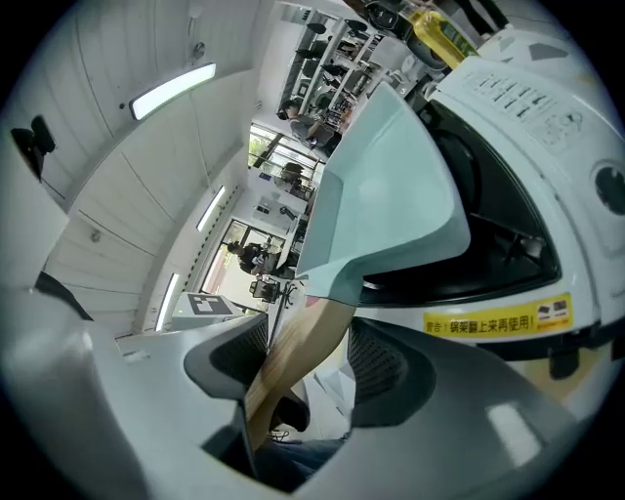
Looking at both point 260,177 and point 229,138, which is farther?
point 260,177

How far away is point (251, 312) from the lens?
4.357 m

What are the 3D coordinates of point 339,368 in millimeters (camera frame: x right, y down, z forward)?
(52, 217, 222)

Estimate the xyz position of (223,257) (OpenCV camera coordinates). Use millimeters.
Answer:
(-2826, 292, 4393)

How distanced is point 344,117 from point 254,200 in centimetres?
372.5

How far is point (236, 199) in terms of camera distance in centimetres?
458.6

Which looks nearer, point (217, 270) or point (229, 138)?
point (229, 138)

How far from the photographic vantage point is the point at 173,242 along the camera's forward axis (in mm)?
2144

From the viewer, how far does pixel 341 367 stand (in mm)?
218

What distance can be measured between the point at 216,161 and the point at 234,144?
0.834 meters

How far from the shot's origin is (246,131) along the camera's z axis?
3.027 meters

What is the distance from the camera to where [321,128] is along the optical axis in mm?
1782

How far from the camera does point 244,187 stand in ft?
15.507

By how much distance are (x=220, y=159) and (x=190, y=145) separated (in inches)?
48.03

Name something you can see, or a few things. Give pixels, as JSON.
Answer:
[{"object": "yellow sticker", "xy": [498, 319]}]

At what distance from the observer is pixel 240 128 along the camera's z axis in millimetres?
2880

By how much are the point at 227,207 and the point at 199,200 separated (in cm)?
200.2

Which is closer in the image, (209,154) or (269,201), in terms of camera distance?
(209,154)
